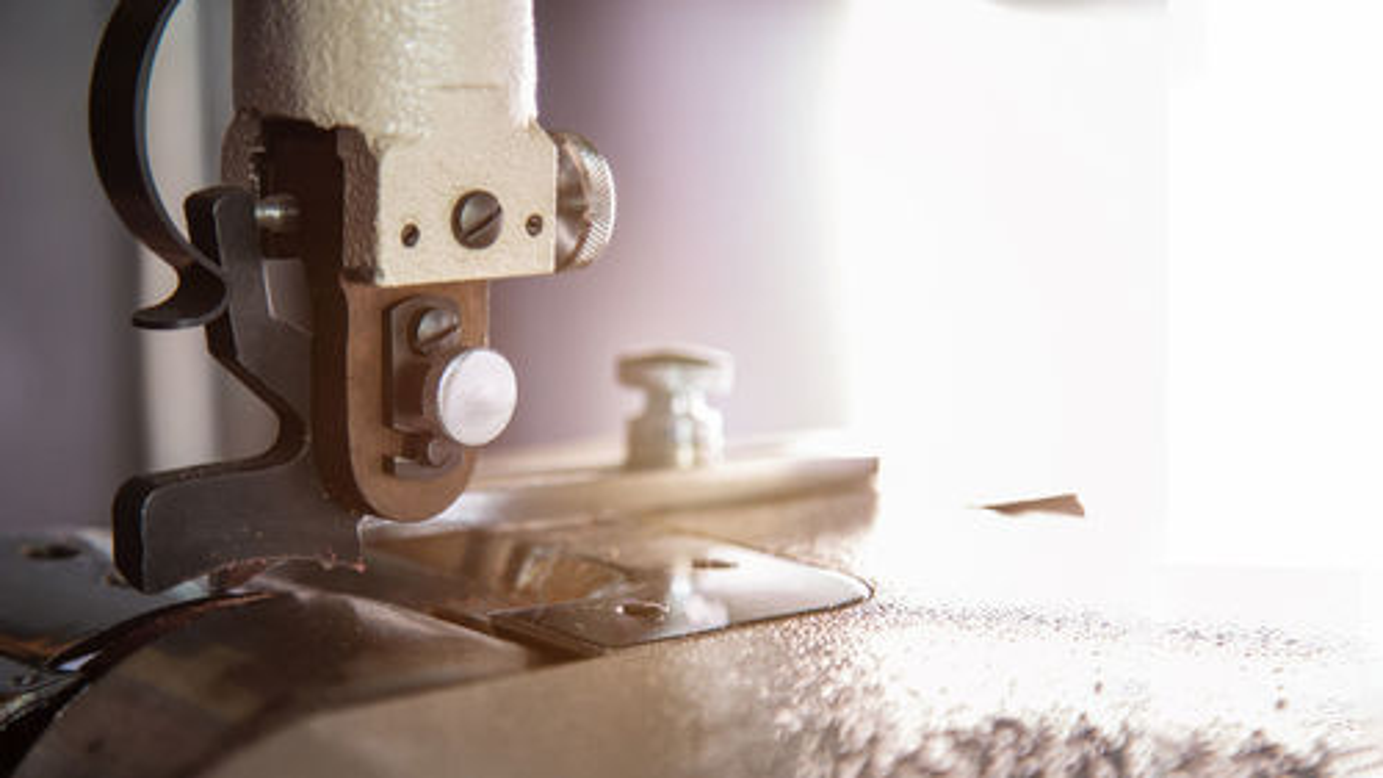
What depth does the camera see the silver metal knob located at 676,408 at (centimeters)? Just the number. 43.2
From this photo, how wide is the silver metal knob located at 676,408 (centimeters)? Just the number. 1.8
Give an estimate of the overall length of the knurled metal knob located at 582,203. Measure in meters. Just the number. 0.017
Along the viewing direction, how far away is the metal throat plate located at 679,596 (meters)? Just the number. 0.329
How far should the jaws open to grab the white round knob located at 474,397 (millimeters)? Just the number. 12
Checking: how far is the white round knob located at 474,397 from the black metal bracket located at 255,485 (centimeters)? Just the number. 2.8
